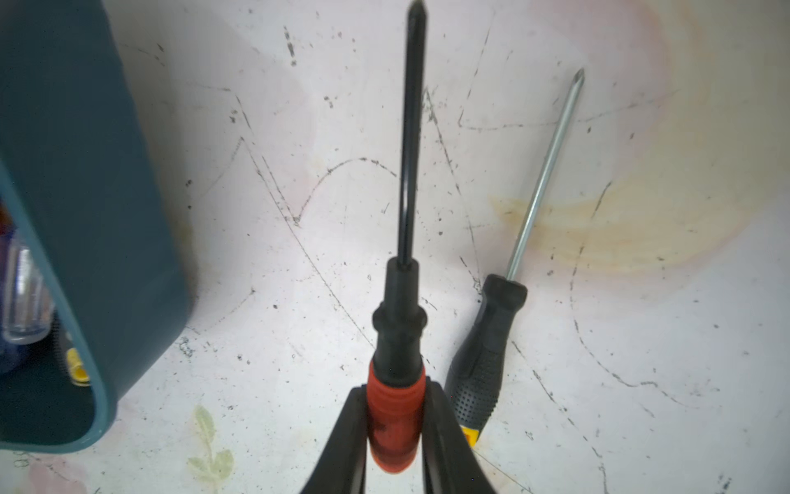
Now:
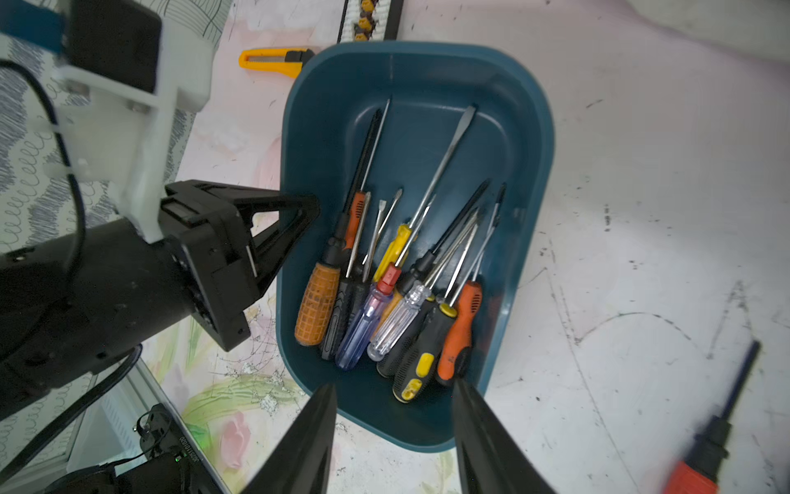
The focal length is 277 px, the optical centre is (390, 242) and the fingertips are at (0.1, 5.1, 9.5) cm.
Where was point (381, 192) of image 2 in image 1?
out of view
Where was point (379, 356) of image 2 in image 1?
[27, 337]
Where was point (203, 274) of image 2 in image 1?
out of view
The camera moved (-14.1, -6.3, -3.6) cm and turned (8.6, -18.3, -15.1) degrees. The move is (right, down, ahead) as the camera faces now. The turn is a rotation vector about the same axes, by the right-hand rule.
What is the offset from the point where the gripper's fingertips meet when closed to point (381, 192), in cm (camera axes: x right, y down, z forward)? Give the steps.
Match in image 1: out of view, so can't triangulate
Depth ≈ 24.3 cm
Right of the camera ≈ -0.8 cm
Down from the camera ≈ -4.1 cm
From the fingertips = (right, down, depth) − fingertips = (-0.8, -4.1, 24.3) − (0.1, 5.1, 9.5) = (-0.9, -9.2, 14.8) cm
Between the fingers? no
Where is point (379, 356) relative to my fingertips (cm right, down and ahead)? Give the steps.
Match in image 1: (27, 337)
Lens distortion: small
With the camera's turn undone = (27, 337) rotated by (-8.6, 18.3, 15.1) degrees = (181, 286)
Parallax in x = 181 − 379 = -198 px
Pixels from centre = 181 − 390 = -209 px
Depth = (focal length × move right − pixels from centre × move ahead) ÷ parallax = (277 × (-14.1) − (-209) × (-3.6)) ÷ (-198) = (-3905.7 − 752.4) ÷ (-198) = -4658.1 ÷ (-198) = 23.5 cm
Right of the camera ≈ -1.0 cm
Down from the camera ≈ 9.0 cm
From the fingertips = (right, down, depth) − fingertips = (-1.0, 9.0, 23.5) − (0.1, 5.1, 9.5) = (-1.1, 3.9, 14.0) cm
Between the fingers? no
